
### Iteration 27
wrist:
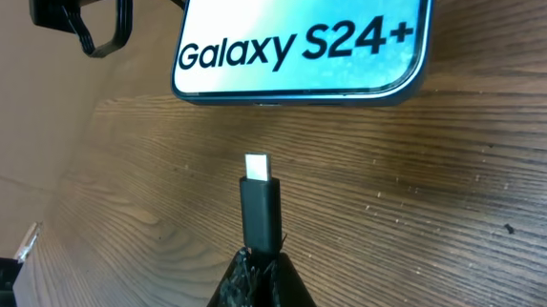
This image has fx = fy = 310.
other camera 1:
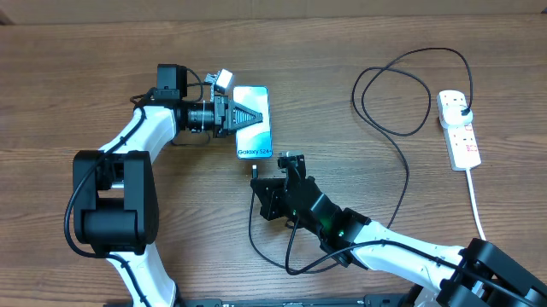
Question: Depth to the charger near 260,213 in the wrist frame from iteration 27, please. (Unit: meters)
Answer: approximately 0.085 m


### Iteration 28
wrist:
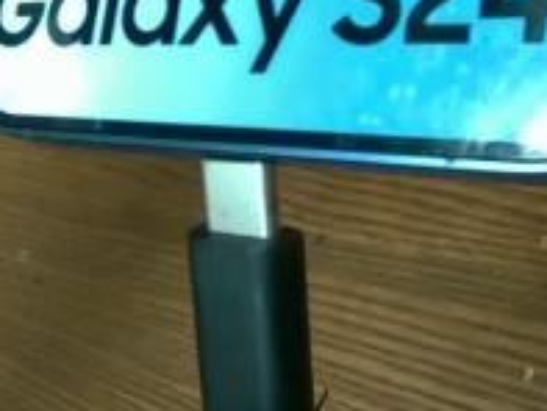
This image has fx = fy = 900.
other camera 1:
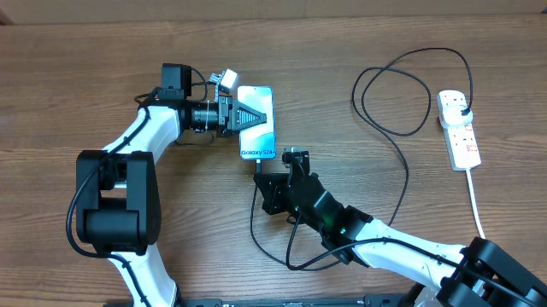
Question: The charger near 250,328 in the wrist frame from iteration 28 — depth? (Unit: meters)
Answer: approximately 0.086 m

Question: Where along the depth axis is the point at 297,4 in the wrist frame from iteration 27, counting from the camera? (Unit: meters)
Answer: approximately 0.078 m

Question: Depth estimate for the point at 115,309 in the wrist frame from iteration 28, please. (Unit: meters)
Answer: approximately 0.305 m

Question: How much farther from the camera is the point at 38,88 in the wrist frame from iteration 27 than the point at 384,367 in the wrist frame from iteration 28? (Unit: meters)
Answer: 0.356 m

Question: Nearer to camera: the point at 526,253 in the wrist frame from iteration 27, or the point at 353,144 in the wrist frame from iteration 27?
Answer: the point at 526,253 in the wrist frame from iteration 27

